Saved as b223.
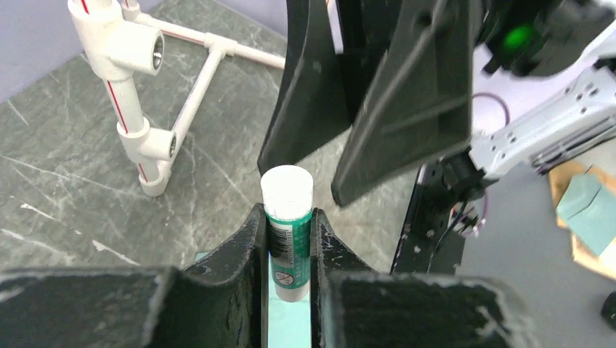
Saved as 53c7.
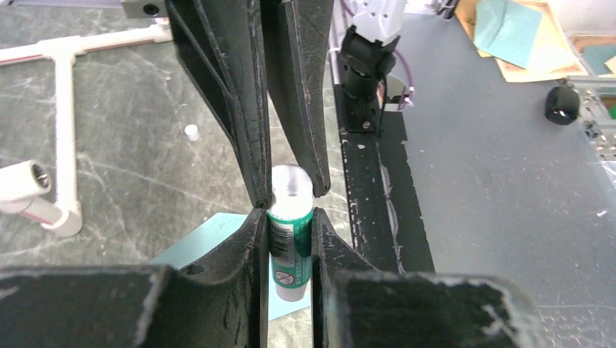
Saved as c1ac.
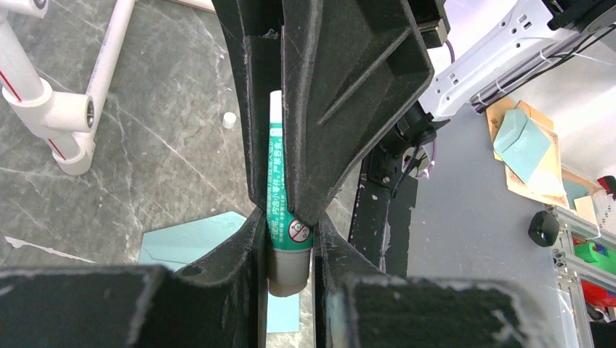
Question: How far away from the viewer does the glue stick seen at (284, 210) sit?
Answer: about 115 mm

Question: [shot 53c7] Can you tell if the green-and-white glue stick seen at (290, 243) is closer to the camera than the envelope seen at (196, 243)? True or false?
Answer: true

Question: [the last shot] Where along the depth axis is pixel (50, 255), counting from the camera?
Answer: about 374 mm

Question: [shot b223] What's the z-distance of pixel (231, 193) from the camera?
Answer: about 538 mm

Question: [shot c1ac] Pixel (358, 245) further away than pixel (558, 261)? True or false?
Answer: false

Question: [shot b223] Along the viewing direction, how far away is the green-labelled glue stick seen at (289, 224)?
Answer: about 118 mm

